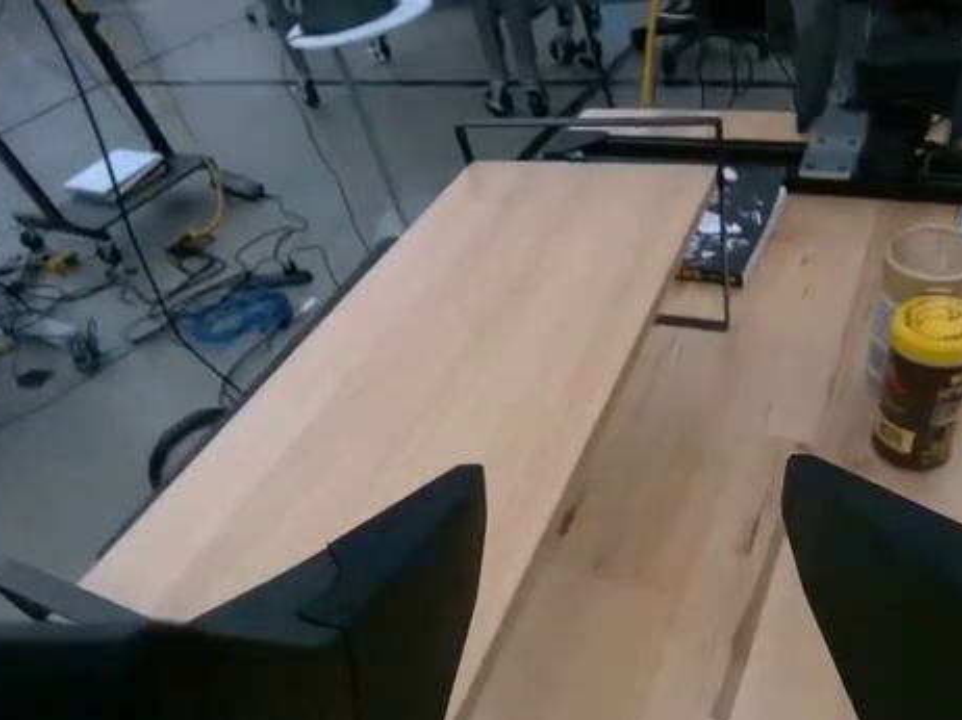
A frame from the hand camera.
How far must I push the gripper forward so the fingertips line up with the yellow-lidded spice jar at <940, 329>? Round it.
26 cm
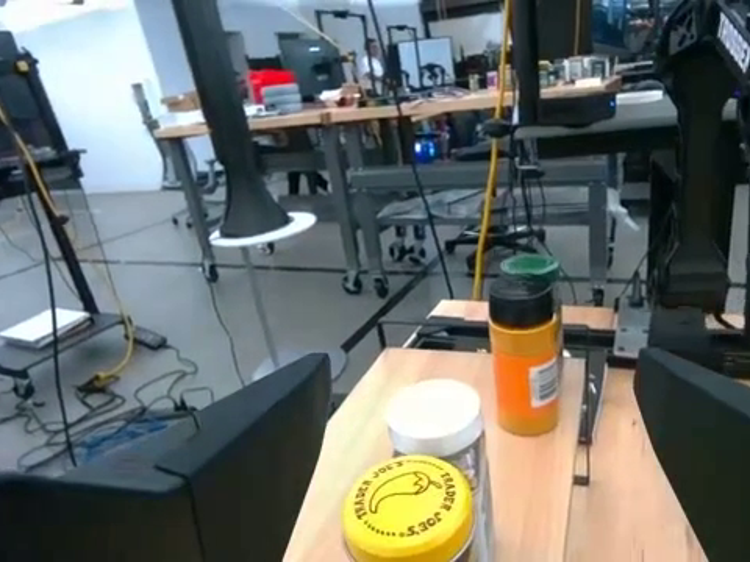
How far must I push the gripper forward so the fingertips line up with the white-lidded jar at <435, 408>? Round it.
11 cm
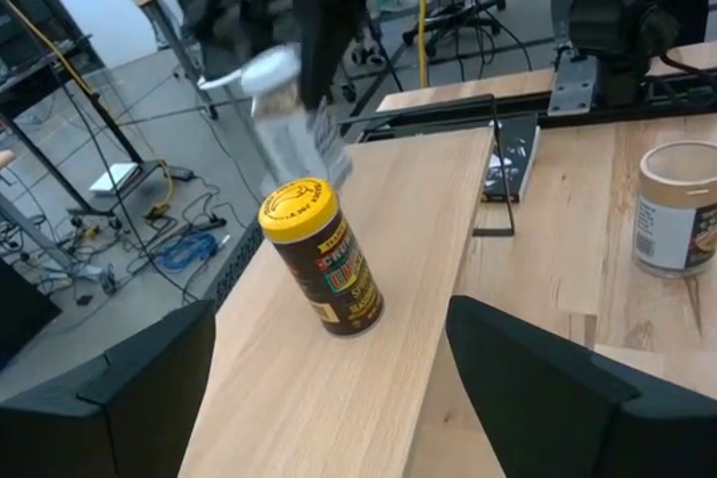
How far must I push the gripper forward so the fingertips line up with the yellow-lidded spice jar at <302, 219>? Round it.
14 cm
